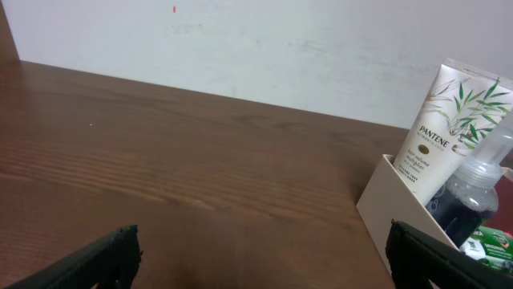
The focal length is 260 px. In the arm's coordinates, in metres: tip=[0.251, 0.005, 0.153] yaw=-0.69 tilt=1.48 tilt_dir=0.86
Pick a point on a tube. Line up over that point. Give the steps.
Tube: pixel (467, 104)
Spot straight below the gripper: below the picture
Gap right in the picture ≈ 0.190 m
Gap up in the picture ≈ 0.157 m
Picture right, in the arm's axes = (cos(yaw), sin(yaw)) = (cos(-0.69), sin(-0.69)) = (0.771, -0.637)
Picture up, in the arm's axes = (-sin(yaw), cos(yaw)) = (0.637, 0.771)
Move = gap right × picture right + gap up × picture up = 0.190 × (0.771, -0.637) + 0.157 × (0.637, 0.771) = (0.246, 0.000) m
Target = tip + move = (0.251, 0.005) + (0.246, 0.000) = (0.497, 0.005) m
Distance to move = √(0.246² + 0.000²) = 0.246 m
Lined up before the move (within 0.02 m)? 0.246 ≥ 0.02, so no
